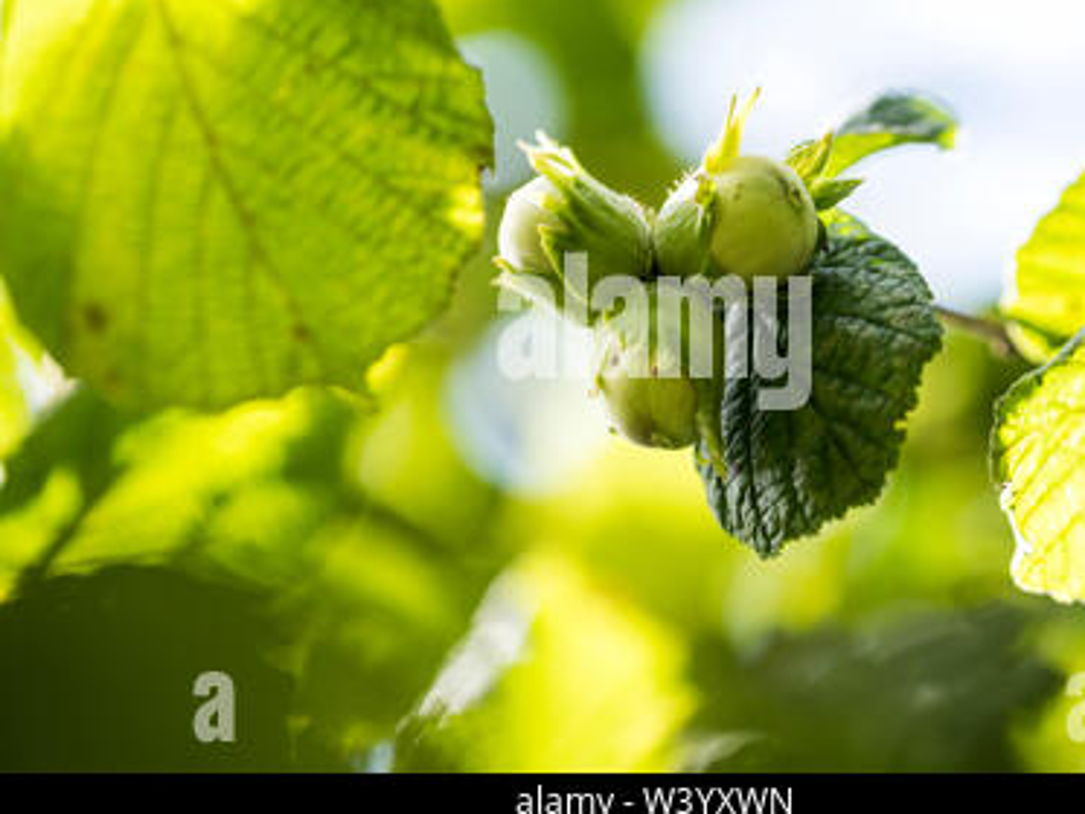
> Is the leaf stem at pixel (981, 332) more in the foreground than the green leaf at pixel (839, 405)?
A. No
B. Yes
A
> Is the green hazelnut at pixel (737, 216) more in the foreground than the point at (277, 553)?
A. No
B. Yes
B
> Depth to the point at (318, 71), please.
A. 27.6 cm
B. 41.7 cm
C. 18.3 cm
A
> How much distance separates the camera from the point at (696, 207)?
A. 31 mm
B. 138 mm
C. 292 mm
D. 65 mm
C
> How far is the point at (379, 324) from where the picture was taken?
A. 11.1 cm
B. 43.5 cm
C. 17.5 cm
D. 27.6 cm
D
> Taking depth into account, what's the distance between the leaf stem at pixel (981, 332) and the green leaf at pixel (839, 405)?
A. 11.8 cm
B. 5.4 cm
B
